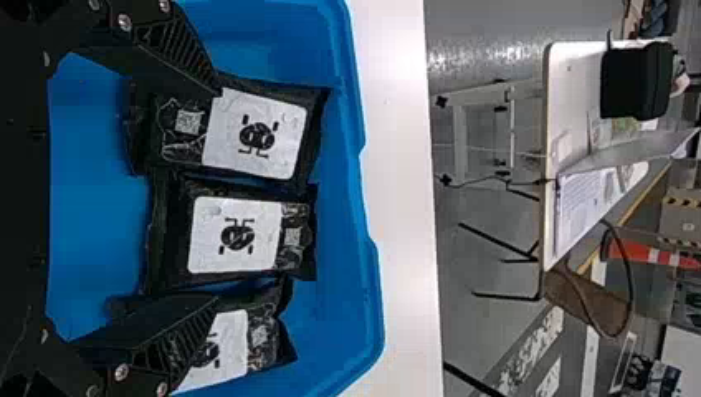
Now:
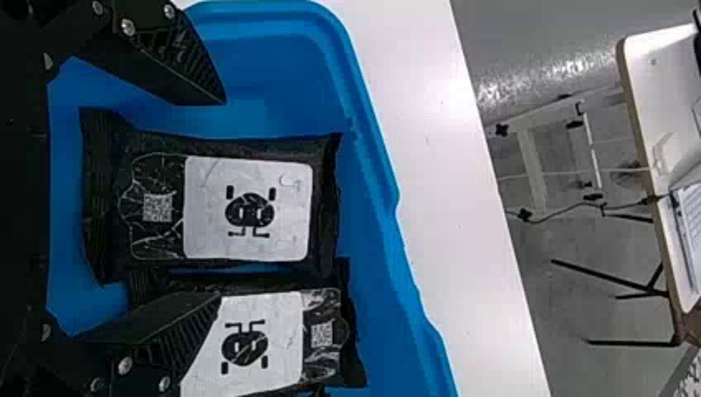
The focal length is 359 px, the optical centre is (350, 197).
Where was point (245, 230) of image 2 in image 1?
[251, 150]
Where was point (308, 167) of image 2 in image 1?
[304, 110]
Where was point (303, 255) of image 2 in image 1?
[289, 176]
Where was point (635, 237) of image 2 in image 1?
[528, 211]
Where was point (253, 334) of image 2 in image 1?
[245, 229]
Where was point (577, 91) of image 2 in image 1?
[510, 78]
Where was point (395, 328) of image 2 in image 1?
[345, 239]
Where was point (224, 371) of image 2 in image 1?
[220, 252]
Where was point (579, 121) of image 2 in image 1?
[504, 107]
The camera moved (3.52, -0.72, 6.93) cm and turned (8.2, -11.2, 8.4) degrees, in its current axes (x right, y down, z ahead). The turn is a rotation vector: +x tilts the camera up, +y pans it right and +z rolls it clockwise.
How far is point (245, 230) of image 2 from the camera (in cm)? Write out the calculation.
Same point in image 1: (251, 150)
Lens distortion: small
With the camera's turn undone = (251, 150) rotated by (-8.2, 11.2, -8.4) degrees = (322, 212)
Parallax in x = 322 - 245 = 77 px
Pixels from centre = 322 - 350 = -28 px
Depth = (focal length * move right - pixels from centre * move ahead) / parallax = (359 * 3.52 - (-28) * 6.93) / 77 = (1263.68 - (-194.04)) / 77 = 1457.72 / 77 = 18.9 cm
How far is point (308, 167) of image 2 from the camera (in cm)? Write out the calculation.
Same point in image 1: (304, 110)
Lens distortion: small
With the camera's turn undone = (304, 110) rotated by (-8.2, 11.2, -8.4) degrees = (366, 166)
Parallax in x = 366 - 308 = 58 px
Pixels from centre = 366 - 350 = 16 px
Depth = (focal length * move right - pixels from centre * move ahead) / parallax = (359 * 3.52 - 16 * 6.93) / 58 = (1263.68 - 110.88) / 58 = 1152.8 / 58 = 19.9 cm
